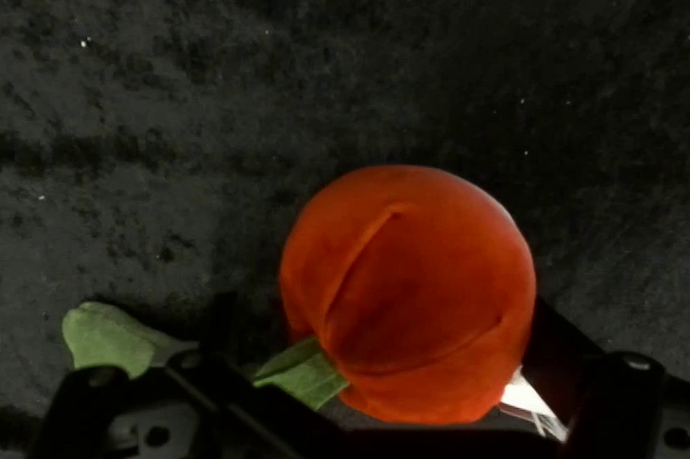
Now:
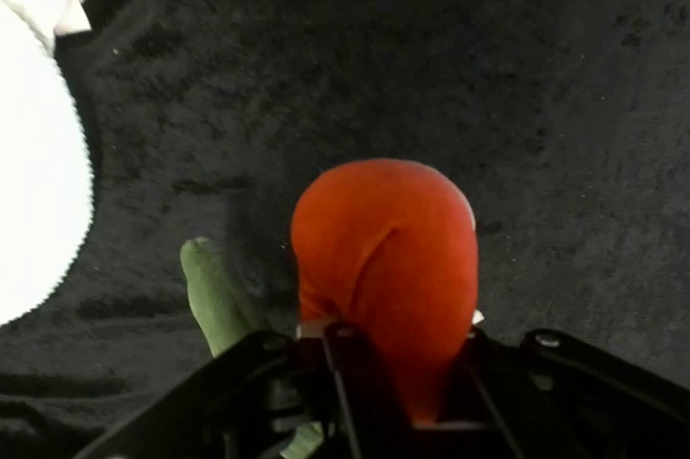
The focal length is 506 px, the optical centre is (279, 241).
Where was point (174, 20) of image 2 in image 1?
out of view
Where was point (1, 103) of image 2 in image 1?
out of view
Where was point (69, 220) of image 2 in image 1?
out of view
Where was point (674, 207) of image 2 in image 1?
out of view
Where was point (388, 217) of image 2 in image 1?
moved
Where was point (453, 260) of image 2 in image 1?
moved
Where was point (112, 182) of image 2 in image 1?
out of view
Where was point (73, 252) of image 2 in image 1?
out of view
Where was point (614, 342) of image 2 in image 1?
[673, 339]
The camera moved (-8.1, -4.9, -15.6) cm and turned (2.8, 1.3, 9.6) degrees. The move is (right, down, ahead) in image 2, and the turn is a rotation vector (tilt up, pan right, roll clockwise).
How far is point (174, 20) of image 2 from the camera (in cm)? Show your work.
Match in image 1: out of view, so can't triangulate
Depth ≈ 28.2 cm
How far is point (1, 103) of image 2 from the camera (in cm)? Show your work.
Match in image 1: out of view, so can't triangulate
Depth ≈ 25.2 cm
